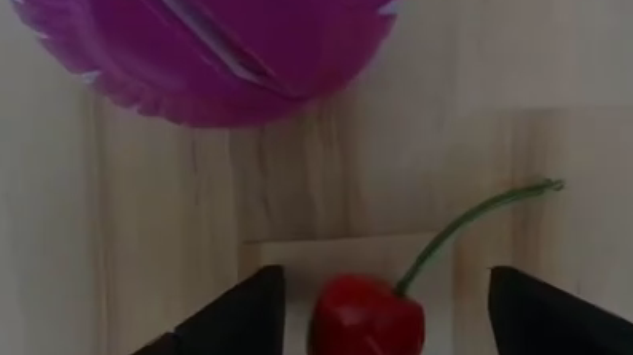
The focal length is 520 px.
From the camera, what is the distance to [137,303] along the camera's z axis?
4.42 inches

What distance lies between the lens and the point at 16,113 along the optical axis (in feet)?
0.349

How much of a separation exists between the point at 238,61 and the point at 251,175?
4.1 cm

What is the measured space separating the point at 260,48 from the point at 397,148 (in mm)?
47

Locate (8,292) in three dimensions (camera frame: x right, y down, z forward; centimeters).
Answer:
(-6.5, 2.4, 11.1)

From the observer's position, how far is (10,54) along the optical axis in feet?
0.345

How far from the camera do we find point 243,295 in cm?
8.8

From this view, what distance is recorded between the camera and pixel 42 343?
112 mm

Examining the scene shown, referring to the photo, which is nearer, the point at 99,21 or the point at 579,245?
the point at 99,21

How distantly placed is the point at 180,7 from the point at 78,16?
1.4 centimetres

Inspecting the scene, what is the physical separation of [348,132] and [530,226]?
0.047 metres

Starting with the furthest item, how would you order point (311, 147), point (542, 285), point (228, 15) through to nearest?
point (311, 147)
point (542, 285)
point (228, 15)

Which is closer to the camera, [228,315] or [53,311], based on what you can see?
[228,315]

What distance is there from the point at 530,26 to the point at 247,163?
0.218 ft

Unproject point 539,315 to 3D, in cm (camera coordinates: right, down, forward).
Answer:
(3.6, 2.3, 8.1)

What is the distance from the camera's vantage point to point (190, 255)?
4.39 inches

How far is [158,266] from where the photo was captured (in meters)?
0.111

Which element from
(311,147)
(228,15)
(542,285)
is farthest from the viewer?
(311,147)

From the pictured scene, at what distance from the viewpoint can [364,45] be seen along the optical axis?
0.261ft

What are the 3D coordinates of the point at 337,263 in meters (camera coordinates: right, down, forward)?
(0.005, 0.019, 0.113)

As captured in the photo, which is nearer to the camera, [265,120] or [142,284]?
[265,120]

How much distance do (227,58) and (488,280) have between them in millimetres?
78

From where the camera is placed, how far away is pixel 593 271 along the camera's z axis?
116mm
